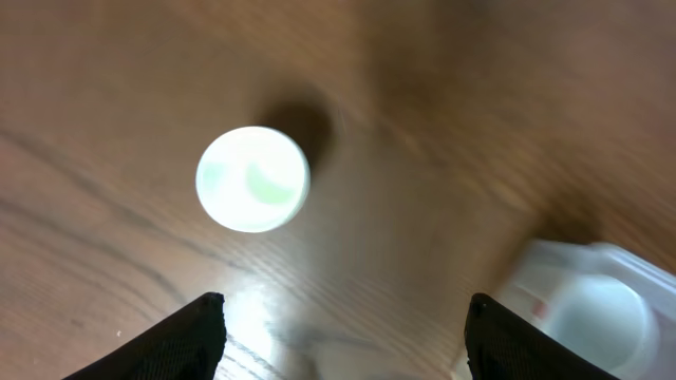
Operator: Am I to the right of the round white plastic cup at pixel (x=251, y=181), meaning I should slide left?
Robot: Yes
Operator: How far in the gripper's pointing direction does the round white plastic cup at pixel (x=251, y=181) lie beyond the fingertips?
Robot: 21.3 centimeters
